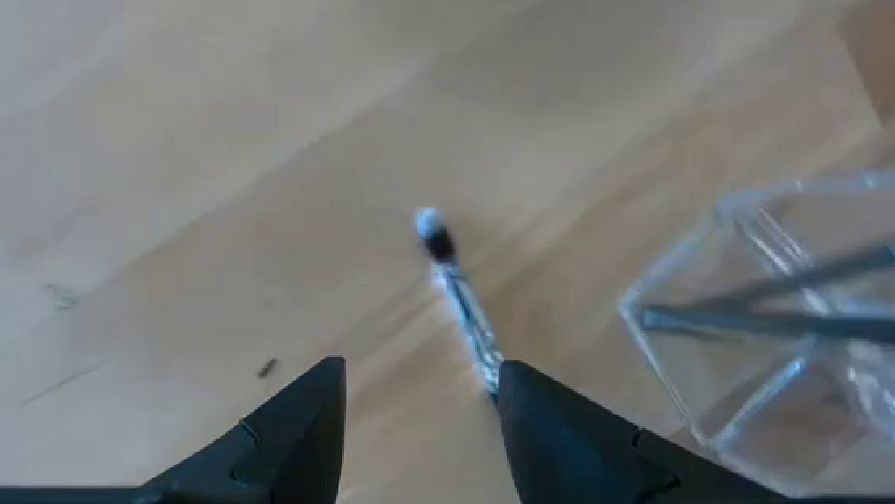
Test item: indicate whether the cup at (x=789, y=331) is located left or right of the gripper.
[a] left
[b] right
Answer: b
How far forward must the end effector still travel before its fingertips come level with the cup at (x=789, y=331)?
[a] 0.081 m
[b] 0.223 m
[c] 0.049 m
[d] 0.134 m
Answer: c
